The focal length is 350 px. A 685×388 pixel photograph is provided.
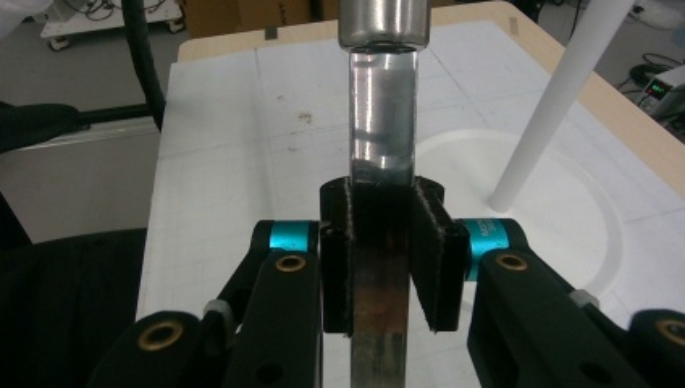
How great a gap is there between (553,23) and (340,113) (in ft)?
7.547

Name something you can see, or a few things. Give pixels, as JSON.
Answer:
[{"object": "flat shank", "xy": [385, 128]}]

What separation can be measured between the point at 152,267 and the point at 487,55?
0.504m

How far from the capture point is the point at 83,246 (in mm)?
442

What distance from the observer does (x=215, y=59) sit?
0.514 m

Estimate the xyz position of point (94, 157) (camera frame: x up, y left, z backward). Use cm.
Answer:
(13.8, 95.1, -133.9)

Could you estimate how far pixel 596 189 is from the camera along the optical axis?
0.331 metres

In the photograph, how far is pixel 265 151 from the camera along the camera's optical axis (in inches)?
15.29

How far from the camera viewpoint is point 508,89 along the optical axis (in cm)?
45.5

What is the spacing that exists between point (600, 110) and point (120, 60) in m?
2.075

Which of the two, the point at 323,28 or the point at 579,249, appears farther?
the point at 323,28

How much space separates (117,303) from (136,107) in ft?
4.335

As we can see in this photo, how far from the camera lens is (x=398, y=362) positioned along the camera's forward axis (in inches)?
4.06

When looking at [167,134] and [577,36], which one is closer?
[577,36]

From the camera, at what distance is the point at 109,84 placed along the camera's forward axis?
1.657 meters

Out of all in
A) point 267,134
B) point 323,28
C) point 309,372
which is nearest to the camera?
point 309,372

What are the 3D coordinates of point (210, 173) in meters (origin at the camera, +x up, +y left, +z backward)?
(0.021, 0.138, -0.368)

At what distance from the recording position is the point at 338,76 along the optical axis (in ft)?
1.572
